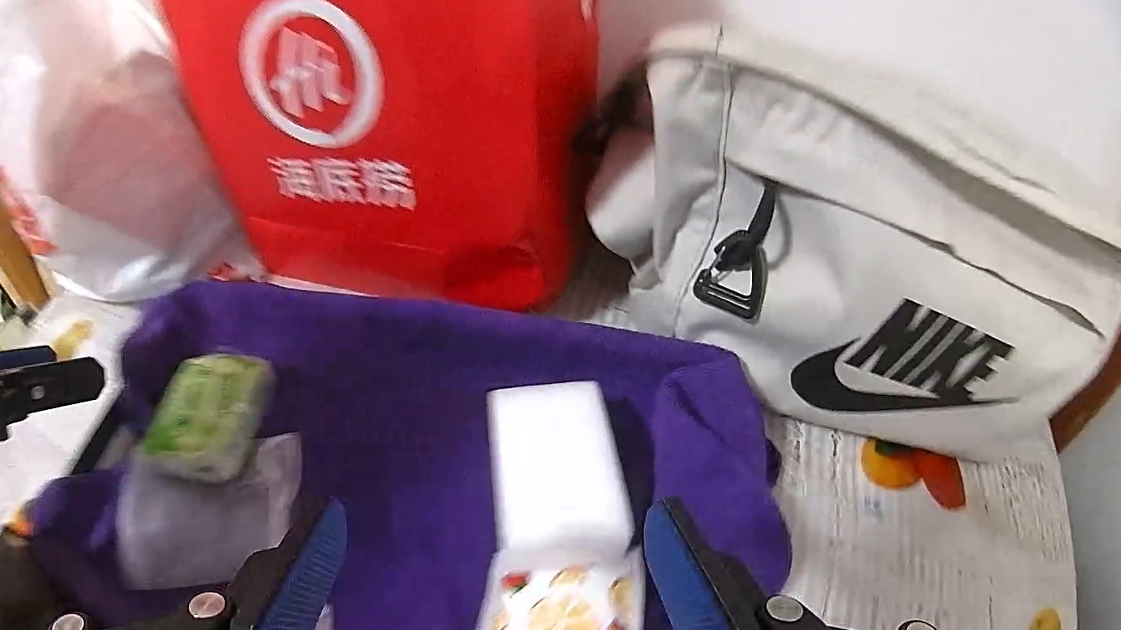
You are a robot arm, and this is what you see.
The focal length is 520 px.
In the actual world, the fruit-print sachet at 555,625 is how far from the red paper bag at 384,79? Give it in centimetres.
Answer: They're about 24.4 centimetres apart.
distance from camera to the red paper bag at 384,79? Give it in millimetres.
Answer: The red paper bag at 384,79 sits about 203 millimetres away.
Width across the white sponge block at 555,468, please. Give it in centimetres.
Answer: It measures about 5.2 centimetres.
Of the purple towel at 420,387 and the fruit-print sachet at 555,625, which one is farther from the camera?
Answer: It would be the purple towel.
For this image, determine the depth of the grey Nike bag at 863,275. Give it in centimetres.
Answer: 17.7 centimetres or so.
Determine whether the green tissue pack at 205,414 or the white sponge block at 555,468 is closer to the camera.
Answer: Going with the white sponge block.
